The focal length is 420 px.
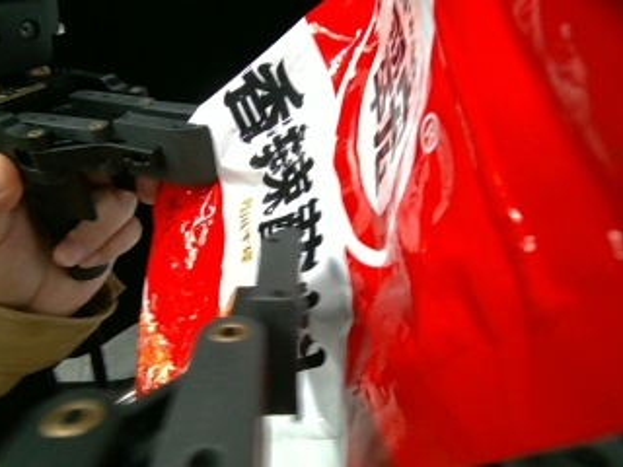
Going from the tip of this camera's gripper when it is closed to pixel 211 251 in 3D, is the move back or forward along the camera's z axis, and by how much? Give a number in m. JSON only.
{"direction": "forward", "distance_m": 0.042}

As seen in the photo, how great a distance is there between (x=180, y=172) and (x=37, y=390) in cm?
30.9

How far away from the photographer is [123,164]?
16.4 cm

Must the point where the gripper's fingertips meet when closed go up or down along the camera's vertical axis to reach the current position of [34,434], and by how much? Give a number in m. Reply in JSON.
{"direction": "down", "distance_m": 0.019}

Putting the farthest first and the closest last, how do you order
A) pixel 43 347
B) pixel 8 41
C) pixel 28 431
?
pixel 43 347
pixel 8 41
pixel 28 431

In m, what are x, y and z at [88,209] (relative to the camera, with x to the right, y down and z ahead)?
(-0.100, -0.011, 0.186)

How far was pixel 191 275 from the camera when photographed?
158 mm

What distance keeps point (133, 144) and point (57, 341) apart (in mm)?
147

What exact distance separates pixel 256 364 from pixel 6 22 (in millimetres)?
208

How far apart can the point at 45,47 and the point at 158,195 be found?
9.8cm

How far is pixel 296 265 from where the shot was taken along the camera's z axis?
0.091 metres

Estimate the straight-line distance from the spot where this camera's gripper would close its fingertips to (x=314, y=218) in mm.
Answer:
18

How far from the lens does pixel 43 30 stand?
19.8 cm

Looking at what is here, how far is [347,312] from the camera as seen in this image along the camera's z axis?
11.4cm

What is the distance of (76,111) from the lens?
197 millimetres

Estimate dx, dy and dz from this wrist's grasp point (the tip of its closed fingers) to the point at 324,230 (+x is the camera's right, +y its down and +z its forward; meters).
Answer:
(-0.002, -0.007, 0.004)

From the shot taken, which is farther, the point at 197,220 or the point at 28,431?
the point at 197,220

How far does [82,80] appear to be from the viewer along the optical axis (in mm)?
209

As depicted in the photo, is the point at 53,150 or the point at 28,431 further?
the point at 53,150

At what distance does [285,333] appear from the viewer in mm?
80

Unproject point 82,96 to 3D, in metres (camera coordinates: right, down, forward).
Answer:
(-0.109, -0.065, 0.196)

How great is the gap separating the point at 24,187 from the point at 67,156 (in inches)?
1.24

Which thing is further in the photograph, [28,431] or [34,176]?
[34,176]

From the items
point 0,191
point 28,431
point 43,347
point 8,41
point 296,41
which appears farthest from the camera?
point 43,347

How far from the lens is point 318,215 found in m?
0.125

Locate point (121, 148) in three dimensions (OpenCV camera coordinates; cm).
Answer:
(-7.3, -3.2, 15.9)

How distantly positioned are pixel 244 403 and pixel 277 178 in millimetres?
93
